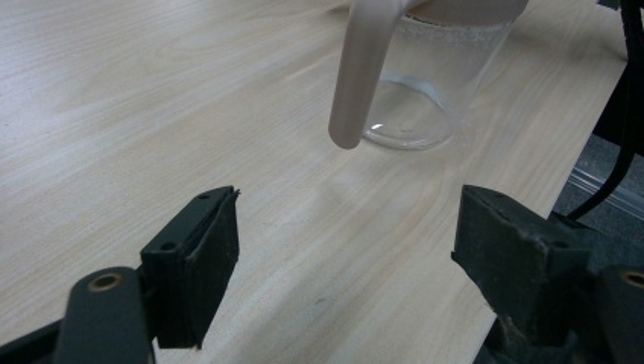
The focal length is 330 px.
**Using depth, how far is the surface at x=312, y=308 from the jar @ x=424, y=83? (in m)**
0.118

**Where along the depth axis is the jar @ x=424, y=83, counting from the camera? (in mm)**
163

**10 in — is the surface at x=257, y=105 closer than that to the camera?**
Yep

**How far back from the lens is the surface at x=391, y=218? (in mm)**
166

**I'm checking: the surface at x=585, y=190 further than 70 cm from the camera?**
Yep

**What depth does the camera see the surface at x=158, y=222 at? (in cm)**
15.3

